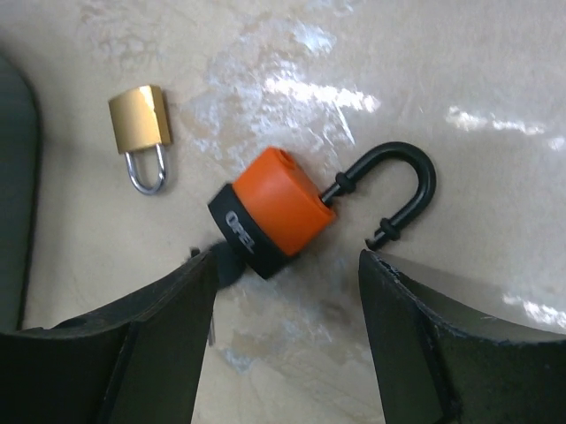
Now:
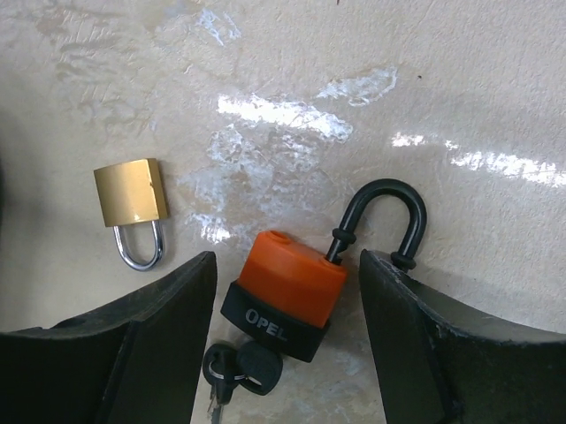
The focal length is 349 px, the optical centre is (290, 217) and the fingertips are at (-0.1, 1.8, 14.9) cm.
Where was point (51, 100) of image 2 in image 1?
[77, 42]
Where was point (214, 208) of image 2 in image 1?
[211, 133]
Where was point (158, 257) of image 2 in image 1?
[162, 181]
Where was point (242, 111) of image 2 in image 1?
[235, 33]
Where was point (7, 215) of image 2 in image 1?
[45, 152]
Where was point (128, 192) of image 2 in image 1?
[135, 118]
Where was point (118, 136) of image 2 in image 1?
[130, 70]
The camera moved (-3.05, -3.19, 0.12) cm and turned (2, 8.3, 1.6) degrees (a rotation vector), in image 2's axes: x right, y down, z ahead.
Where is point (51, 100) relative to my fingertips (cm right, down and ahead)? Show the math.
In image 1: (77, 42)
Lens distortion: small
With the camera's turn undone = (77, 42) rotated by (-2, -8.3, -1.6) degrees = (0, 46)
Parallax in y = 46 − 100 = -54 px
Pixels from centre = 46 − 217 = -171 px
Depth = (focal length × move down − pixels from centre × move ahead) ÷ parallax = (349 × (-3.19) − (-171) × 0.12) ÷ (-54) = (-1113.31 − (-20.52)) ÷ (-54) = -1092.79 ÷ (-54) = 20.2 cm
Right of the camera ≈ -14.0 cm
Down from the camera ≈ -6.9 cm
Offset = (right, down, depth) − fingertips = (-14.0, -6.9, 20.2) − (-0.1, 1.8, 14.9) = (-13.9, -8.7, 5.3) cm
Between the fingers? no
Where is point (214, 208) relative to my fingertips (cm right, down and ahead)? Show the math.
In image 1: (211, 133)
Lens distortion: small
With the camera's turn undone = (211, 133) rotated by (-2, -8.3, -1.6) degrees = (154, 145)
Parallax in y = 145 − 208 = -63 px
Pixels from centre = 145 − 217 = -72 px
Depth = (focal length × move down − pixels from centre × move ahead) ÷ parallax = (349 × (-3.19) − (-72) × 0.12) ÷ (-63) = (-1113.31 − (-8.64)) ÷ (-63) = -1104.67 ÷ (-63) = 17.5 cm
Right of the camera = (x − centre x) × depth ÷ focal length = (214 − 290) × 17.5 ÷ 349 = -3.8 cm
Down from the camera = (y − centre y) × depth ÷ focal length = (208 − 217) × 17.5 ÷ 349 = -0.5 cm
Offset = (right, down, depth) − fingertips = (-3.8, -0.5, 17.5) − (-0.1, 1.8, 14.9) = (-3.7, -2.3, 2.6) cm
Between the fingers? no
